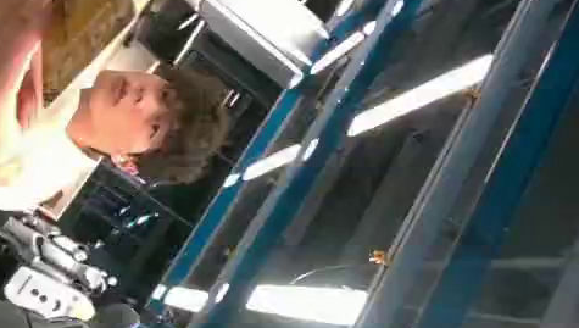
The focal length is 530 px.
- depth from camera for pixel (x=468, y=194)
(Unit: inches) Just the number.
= 119.8
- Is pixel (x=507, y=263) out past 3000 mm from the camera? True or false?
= False
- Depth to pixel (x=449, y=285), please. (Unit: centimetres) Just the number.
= 253.8
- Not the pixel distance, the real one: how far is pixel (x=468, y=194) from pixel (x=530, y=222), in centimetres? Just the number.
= 42.1
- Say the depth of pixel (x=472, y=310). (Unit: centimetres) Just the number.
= 257.7
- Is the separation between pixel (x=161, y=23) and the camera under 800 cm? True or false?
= True
